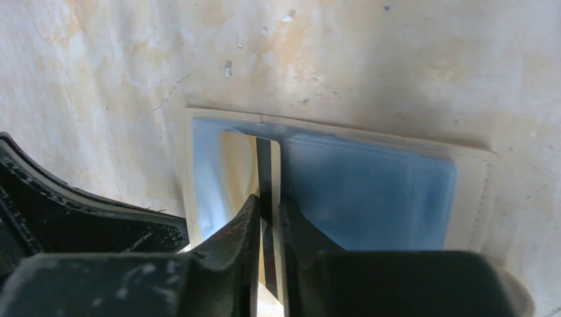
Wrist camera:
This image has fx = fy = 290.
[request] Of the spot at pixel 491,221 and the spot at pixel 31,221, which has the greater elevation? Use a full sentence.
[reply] The one that's higher is the spot at pixel 31,221.
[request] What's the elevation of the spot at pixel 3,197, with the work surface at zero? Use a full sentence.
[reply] Relative to the work surface, the height of the spot at pixel 3,197 is 0.093 meters.
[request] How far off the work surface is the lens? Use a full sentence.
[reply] The lens's height over the work surface is 0.119 meters.
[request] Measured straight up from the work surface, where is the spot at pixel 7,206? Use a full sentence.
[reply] Measured up from the work surface, the spot at pixel 7,206 is at 0.093 meters.
